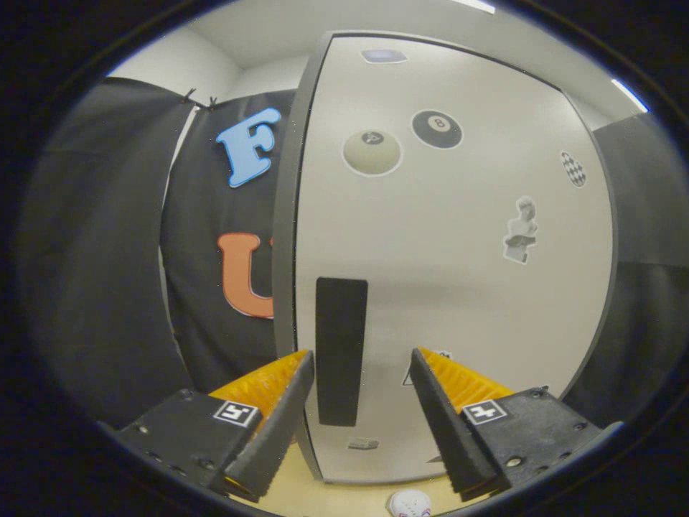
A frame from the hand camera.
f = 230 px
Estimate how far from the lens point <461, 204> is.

Roughly 15.2 cm

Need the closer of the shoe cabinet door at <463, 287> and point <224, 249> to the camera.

The shoe cabinet door at <463, 287>

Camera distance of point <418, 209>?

Roughly 15.4 cm

